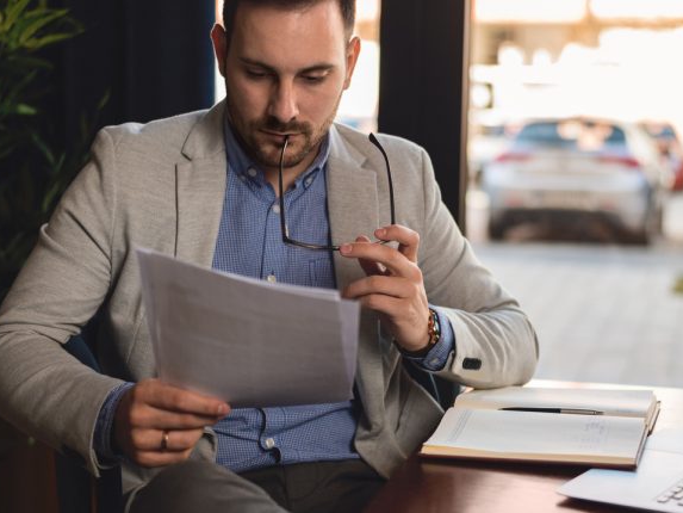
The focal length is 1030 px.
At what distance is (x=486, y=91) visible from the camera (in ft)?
17.5

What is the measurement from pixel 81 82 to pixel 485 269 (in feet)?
3.84

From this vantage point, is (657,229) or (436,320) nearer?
(436,320)

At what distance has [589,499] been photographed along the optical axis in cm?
111

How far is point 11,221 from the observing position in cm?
238

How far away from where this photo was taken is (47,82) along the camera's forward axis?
8.18 ft

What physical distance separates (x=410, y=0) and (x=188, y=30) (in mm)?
519

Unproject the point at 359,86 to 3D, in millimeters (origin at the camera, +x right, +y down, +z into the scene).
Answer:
(42, -401, 2440)

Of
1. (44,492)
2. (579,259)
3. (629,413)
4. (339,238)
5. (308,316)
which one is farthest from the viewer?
(579,259)

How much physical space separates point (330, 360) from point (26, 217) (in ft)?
4.77

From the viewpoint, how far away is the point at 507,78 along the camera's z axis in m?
8.73

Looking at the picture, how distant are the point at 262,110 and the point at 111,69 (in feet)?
3.34

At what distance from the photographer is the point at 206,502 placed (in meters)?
1.10

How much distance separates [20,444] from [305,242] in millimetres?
1143

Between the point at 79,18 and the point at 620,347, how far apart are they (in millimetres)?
3759

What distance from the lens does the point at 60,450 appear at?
4.59 ft

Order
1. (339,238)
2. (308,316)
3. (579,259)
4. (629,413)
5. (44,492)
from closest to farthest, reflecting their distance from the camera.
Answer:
(308,316) → (629,413) → (339,238) → (44,492) → (579,259)

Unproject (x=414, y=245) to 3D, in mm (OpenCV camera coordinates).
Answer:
(102, -16, 1445)

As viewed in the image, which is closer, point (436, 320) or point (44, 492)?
point (436, 320)

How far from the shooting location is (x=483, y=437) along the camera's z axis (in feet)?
4.32

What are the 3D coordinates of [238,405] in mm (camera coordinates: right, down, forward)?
(-116, 168, 1172)

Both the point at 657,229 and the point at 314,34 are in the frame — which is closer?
the point at 314,34

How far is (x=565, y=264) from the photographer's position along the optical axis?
26.1 feet
